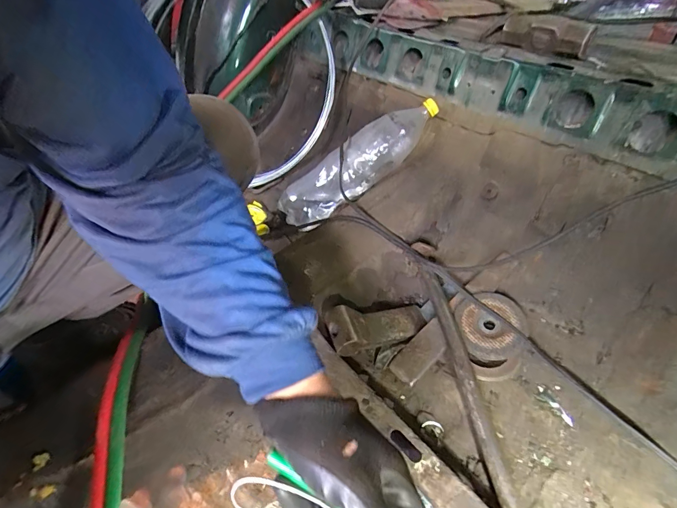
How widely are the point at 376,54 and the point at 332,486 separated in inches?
31.73

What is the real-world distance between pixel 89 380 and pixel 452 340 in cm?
46.5

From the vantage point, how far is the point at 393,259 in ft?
1.978

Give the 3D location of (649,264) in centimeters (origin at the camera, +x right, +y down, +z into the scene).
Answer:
(40.3, 1.3, 48.5)

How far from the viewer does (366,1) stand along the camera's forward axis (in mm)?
807

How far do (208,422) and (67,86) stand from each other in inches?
16.03

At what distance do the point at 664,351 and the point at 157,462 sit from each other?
2.083 feet

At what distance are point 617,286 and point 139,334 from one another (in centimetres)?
64.7

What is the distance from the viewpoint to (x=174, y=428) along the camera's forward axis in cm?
46.0

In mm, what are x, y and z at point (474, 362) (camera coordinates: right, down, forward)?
(184, 147, 508)

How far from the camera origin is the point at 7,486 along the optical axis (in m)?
0.377

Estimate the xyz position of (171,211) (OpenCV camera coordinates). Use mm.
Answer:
(-133, -34, 299)

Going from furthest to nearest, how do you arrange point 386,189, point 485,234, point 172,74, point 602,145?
1. point 386,189
2. point 485,234
3. point 602,145
4. point 172,74

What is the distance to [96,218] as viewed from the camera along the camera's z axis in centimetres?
29.2

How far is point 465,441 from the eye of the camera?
1.517 feet

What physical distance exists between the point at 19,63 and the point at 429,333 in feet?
1.668

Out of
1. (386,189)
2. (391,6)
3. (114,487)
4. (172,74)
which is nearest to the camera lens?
(172,74)

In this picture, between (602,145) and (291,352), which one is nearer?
(291,352)

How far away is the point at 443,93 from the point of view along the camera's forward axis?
2.233 feet

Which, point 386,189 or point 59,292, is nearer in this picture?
point 59,292

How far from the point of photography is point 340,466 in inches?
9.53

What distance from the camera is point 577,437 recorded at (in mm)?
445

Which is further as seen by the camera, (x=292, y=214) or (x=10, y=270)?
(x=292, y=214)
